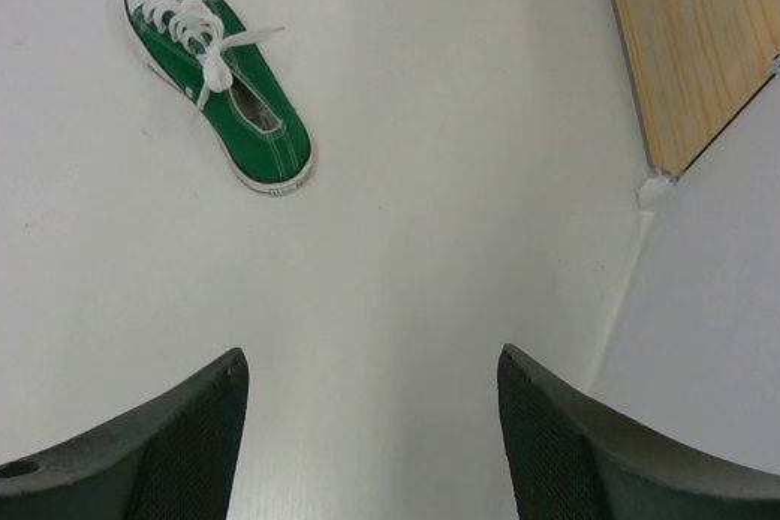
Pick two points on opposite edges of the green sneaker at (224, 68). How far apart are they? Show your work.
Real span ≈ 8.9 cm
Edge pixels: (189, 98), (273, 28)
Span in pixels = √((273 − 189)² + (98 − 28)²) = 109 px
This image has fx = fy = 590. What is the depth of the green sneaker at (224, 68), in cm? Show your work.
Depth = focal length × real span / span in pixels = 590 × 8.9 / 109 = 48.2 cm
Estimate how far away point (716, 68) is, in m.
0.395
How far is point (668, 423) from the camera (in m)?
0.336
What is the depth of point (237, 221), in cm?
47.3
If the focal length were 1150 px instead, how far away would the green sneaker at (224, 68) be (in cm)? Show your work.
Depth = focal length × real span / span in pixels = 1150 × 8.9 / 109 = 93.9 cm
